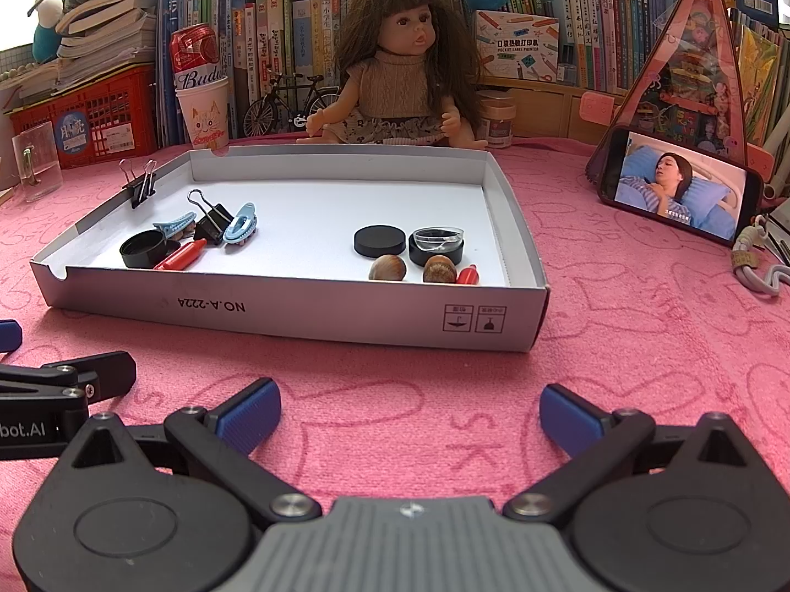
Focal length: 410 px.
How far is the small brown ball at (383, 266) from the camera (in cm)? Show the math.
Physical size ≈ 1.9 cm
Edges: (371, 266), (406, 268)
Size in pixels = √((406 − 371)² + (268 − 266)²) = 35 px
Depth = focal length × physical size / size in pixels = 410 × 1.9 / 35 = 22.3 cm
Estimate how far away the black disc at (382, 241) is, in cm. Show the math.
Physical size ≈ 3.3 cm
Edges: (353, 241), (405, 241)
Size in pixels = 405 − 353 = 52 px
Depth = focal length × physical size / size in pixels = 410 × 3.3 / 52 = 26.0 cm
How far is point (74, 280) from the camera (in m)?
0.176
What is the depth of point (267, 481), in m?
0.064
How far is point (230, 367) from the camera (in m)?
0.171
